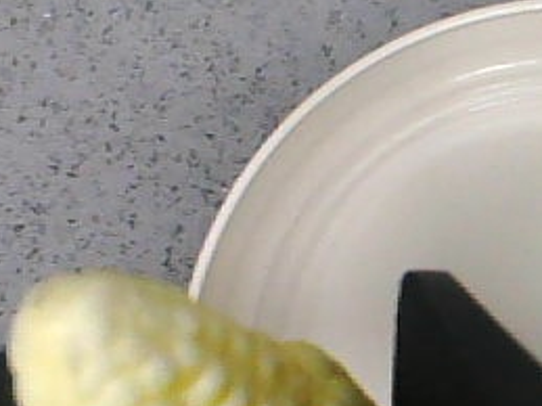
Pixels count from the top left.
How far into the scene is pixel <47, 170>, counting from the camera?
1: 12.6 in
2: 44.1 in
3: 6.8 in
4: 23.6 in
1: 12.6 in

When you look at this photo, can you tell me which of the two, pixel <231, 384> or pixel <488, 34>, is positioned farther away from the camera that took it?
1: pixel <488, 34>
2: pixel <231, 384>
1: pixel <488, 34>

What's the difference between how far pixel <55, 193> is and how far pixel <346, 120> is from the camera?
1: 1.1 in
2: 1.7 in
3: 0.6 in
2: 1.7 in

